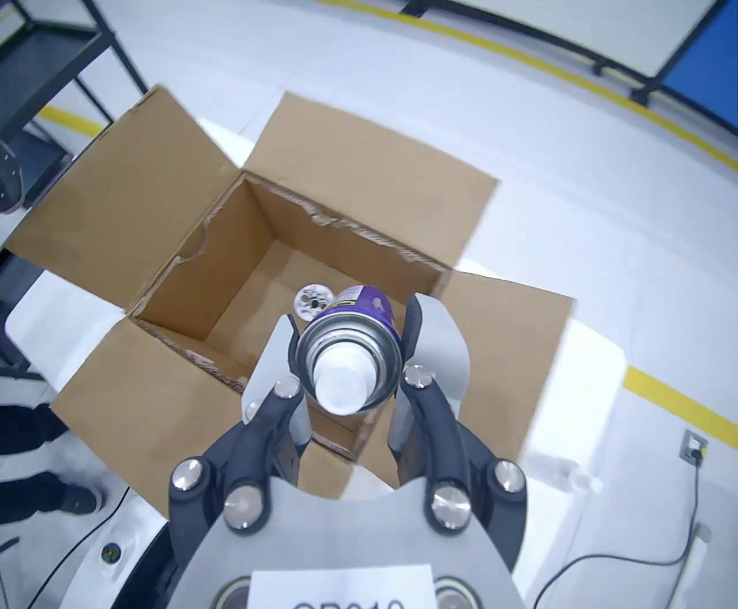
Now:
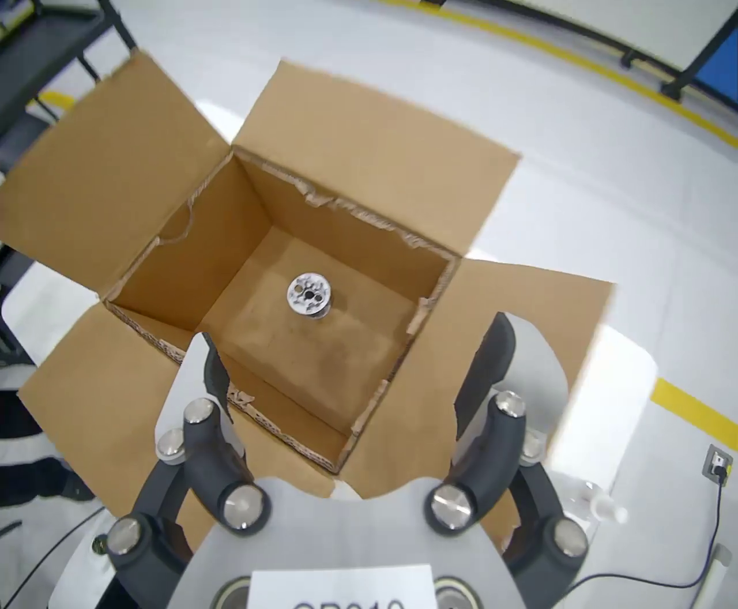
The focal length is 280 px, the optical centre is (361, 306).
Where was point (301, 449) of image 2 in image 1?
[321, 440]
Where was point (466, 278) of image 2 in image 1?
[455, 290]
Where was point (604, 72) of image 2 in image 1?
[577, 80]
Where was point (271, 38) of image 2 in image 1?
[256, 48]
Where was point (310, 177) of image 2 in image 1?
[316, 200]
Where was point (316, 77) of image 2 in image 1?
[319, 109]
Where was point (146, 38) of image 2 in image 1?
[128, 46]
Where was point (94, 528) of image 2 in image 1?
[101, 538]
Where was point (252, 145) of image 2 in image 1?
[262, 170]
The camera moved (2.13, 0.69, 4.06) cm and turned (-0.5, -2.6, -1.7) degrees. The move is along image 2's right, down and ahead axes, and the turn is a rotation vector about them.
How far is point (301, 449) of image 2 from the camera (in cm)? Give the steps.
Same point in image 1: (321, 440)
Lens distortion: small
Without the rotation = (321, 440) rotated by (0.5, 2.6, 1.7) degrees = (330, 435)
Shift in x = 330 − 301 = 29 px
Pixels from centre = 330 − 361 = -31 px
Depth = (focal length × move right − pixels from centre × move ahead) ÷ shift = (280 × 2.13 − (-31) × 4.06) ÷ 29 = (596.4 − (-125.86)) ÷ 29 = 722.26 ÷ 29 = 24.9 cm
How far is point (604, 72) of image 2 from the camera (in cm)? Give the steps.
Same point in image 1: (577, 80)
Lens distortion: too large to triangulate
Estimated depth ≈ 135.1 cm
